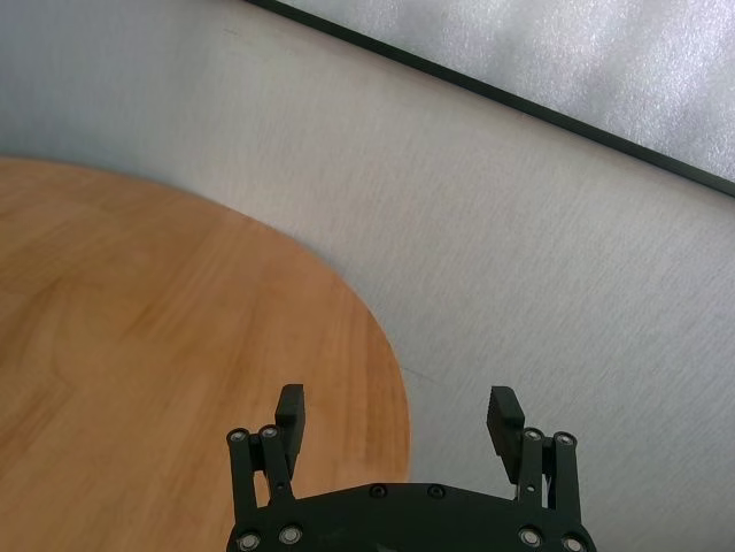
**Question:** Give me the depth of the surface at (439, 84). Answer in cm. Number only.
**Answer:** 47.5

**Question:** how far between the surface at (39, 131) and the surface at (279, 237)
Answer in cm. Number only.
**Answer:** 38.3

**Question:** which one closer to camera, the surface at (409, 94) or the surface at (454, 453)?
**Answer:** surface at (409, 94)

**Question:** Report the point-to-point distance between the surface at (237, 17) and the surface at (454, 453). Answer in cm. Number only.
**Answer:** 63.0

**Question:** Which is further off, the surface at (39, 131) or the surface at (237, 17)?
**Answer:** surface at (39, 131)

**Question:** Not the pixel distance, the real one: how far is the surface at (51, 307) from the surface at (439, 84), in cm? Number only.
**Answer:** 41.2

